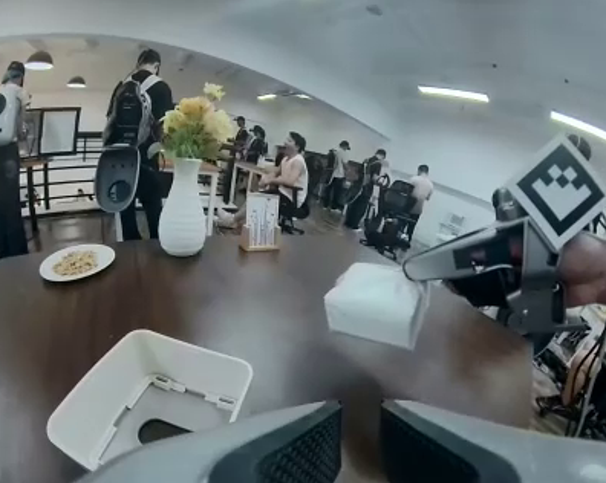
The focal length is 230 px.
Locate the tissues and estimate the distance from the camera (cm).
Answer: [377, 307], 20.6 cm
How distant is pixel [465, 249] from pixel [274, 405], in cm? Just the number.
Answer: 24.9
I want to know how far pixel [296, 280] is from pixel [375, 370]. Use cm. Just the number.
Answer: 27.0
